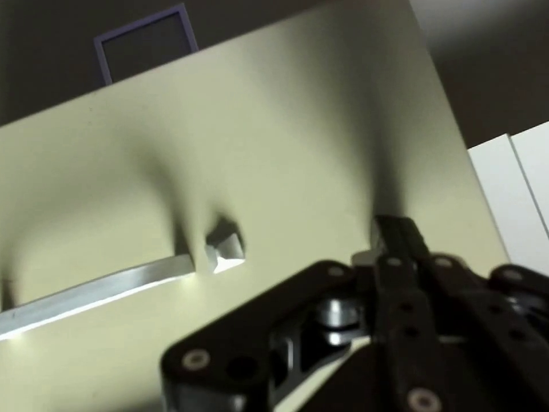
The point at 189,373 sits 8.3cm from the camera.
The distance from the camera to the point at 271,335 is 9.6cm.
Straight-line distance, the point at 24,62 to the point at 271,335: 42.8cm.
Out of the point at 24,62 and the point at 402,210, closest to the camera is the point at 402,210.
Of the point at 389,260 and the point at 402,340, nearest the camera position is the point at 402,340.
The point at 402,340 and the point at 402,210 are 11.2cm apart.
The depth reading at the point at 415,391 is 6.9cm.
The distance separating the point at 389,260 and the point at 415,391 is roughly 5.9cm.
